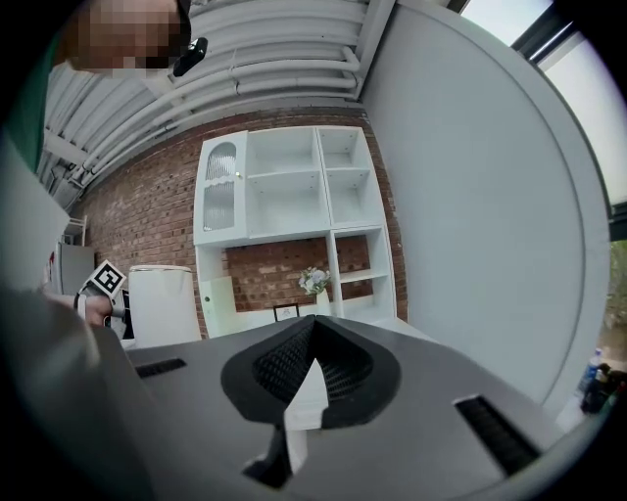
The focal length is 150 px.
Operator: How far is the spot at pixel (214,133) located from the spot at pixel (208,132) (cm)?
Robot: ~8.9 centimeters.
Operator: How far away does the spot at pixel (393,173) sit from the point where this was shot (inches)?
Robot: ~40.9 inches.
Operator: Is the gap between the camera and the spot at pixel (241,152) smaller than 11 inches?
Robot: No.
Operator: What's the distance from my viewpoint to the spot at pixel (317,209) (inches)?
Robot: ~38.1 inches.
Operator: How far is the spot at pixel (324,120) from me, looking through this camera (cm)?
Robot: ~113.9 centimeters.
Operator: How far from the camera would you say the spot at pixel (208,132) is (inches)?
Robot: ~41.9 inches.
